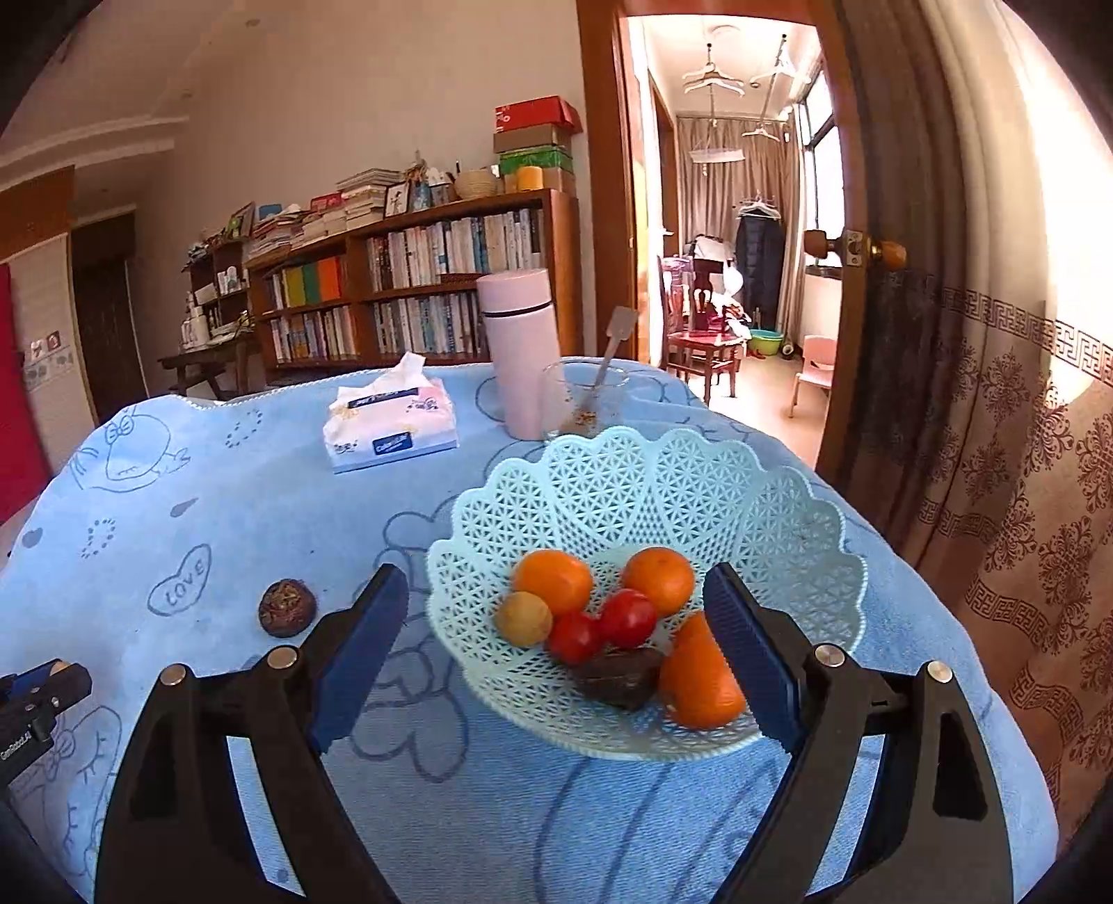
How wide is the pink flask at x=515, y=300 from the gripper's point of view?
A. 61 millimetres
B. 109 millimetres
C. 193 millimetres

A

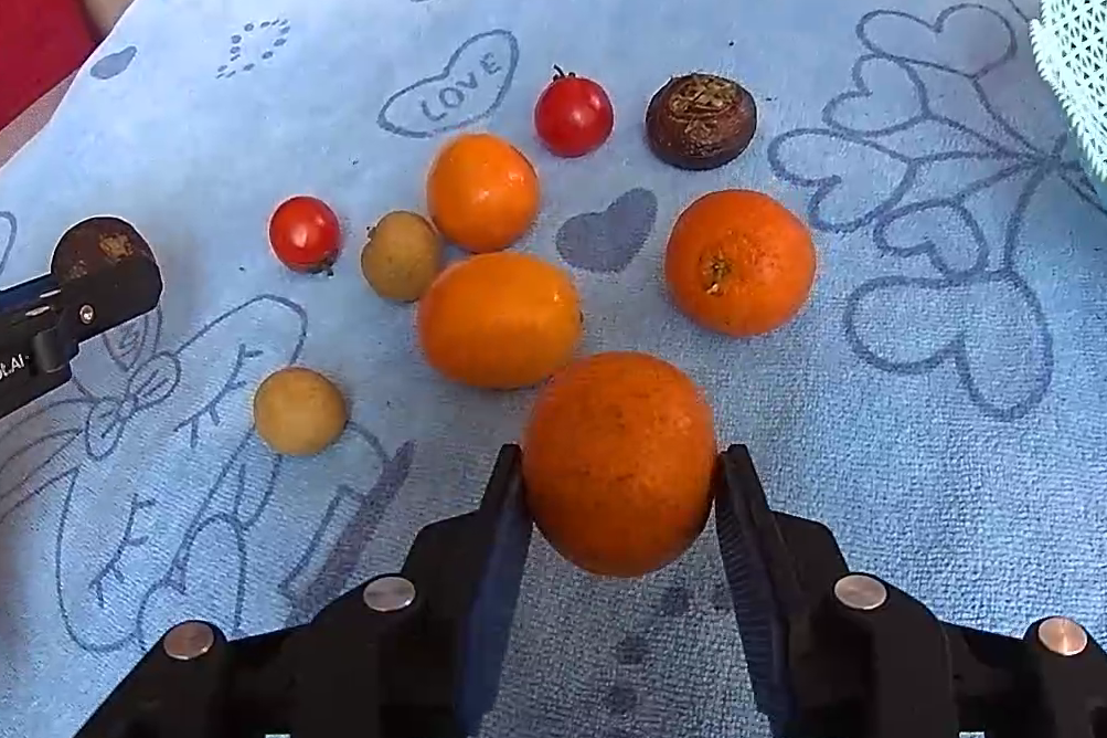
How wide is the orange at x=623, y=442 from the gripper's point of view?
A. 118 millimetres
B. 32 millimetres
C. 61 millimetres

B

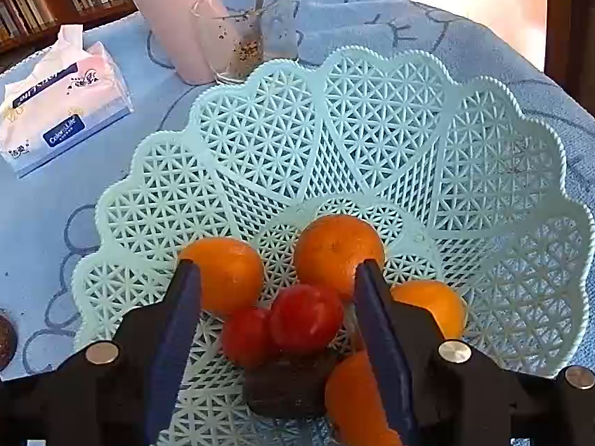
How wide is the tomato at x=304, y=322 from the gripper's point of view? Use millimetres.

27 millimetres.

